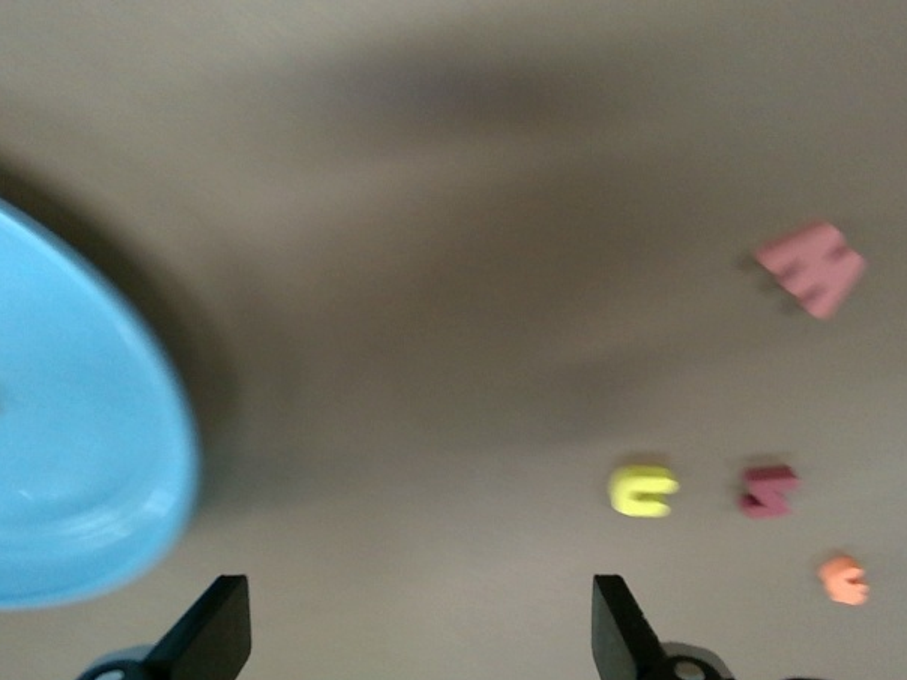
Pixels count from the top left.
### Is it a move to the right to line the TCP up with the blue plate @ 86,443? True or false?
False.

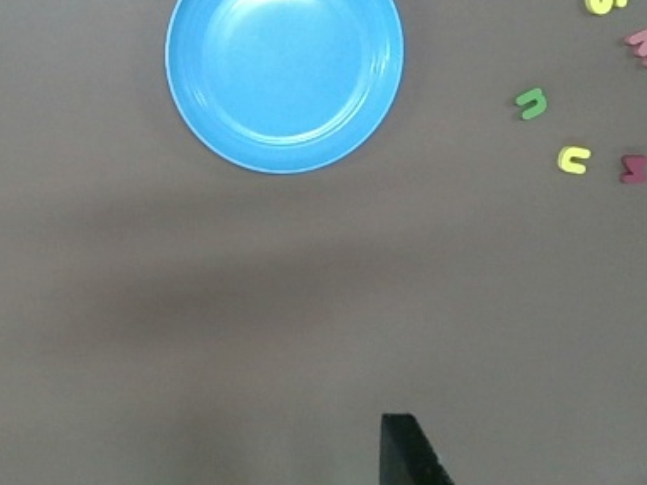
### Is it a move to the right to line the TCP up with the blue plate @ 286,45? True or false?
True.

